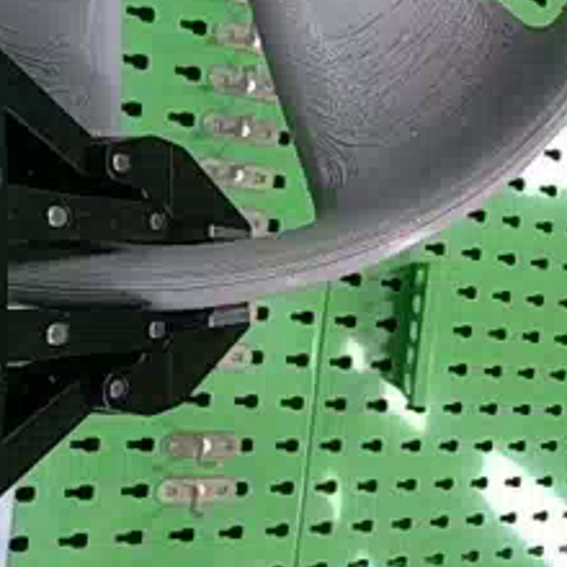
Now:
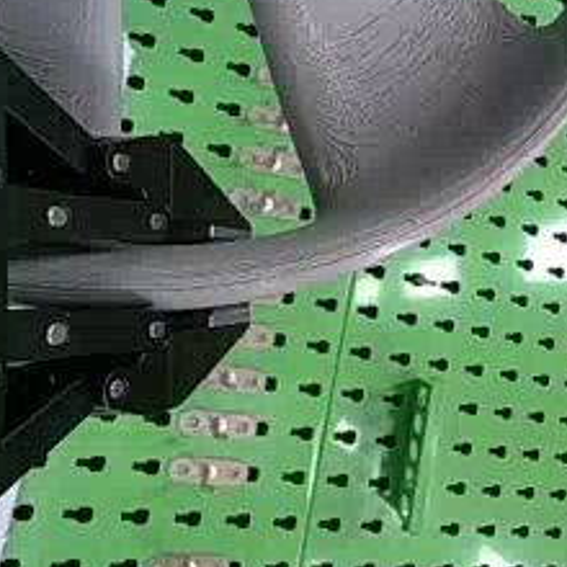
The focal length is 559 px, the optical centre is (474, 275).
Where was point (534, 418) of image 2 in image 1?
[533, 301]
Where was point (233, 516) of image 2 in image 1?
[241, 397]
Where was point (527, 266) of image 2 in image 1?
hidden
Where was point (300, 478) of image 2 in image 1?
[303, 361]
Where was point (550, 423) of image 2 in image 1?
[549, 307]
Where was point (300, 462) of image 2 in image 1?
[302, 346]
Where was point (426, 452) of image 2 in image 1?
[426, 332]
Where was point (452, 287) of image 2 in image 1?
hidden
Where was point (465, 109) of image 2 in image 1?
moved
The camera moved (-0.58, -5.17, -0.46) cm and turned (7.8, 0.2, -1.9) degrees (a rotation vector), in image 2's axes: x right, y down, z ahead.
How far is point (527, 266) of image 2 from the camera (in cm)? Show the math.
In image 1: hidden, so can't triangulate
Depth ≈ 78.1 cm
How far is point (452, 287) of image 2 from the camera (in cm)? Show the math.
In image 1: hidden, so can't triangulate
Depth ≈ 73.4 cm
